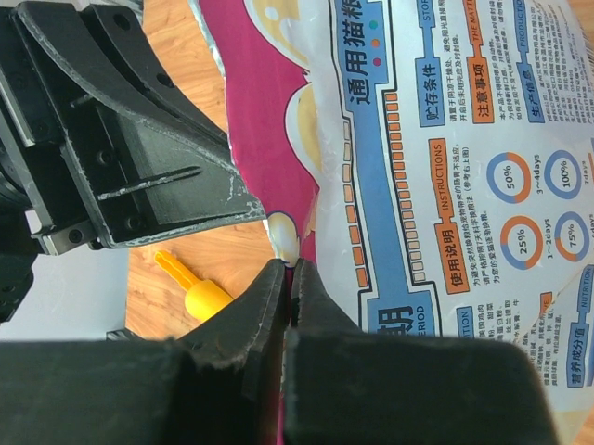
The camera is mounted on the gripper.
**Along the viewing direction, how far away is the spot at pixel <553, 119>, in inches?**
7.4 inches

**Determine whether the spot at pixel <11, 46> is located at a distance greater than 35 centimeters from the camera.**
nope

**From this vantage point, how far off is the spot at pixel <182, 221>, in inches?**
6.8 inches

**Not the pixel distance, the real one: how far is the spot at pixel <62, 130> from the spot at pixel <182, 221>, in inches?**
2.3 inches

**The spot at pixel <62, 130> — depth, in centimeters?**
16.0 centimeters

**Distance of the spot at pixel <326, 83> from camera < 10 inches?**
yep

